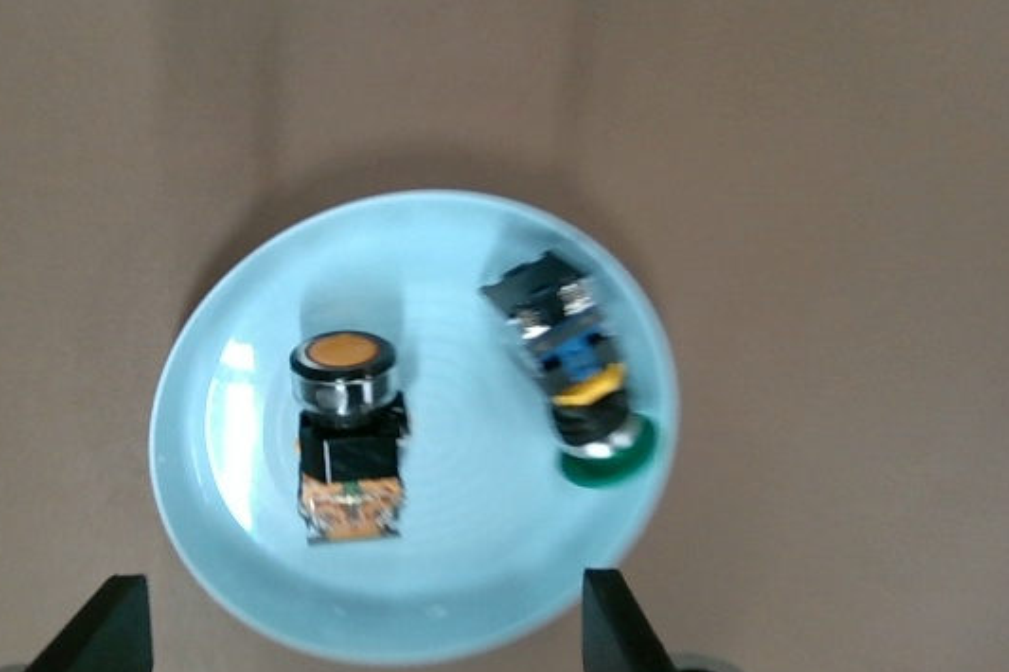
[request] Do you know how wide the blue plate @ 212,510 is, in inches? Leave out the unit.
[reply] 7.3
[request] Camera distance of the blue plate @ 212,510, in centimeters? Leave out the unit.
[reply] 27.0
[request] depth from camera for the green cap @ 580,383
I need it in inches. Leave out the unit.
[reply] 9.3
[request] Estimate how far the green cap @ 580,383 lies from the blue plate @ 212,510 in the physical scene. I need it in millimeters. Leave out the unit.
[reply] 141
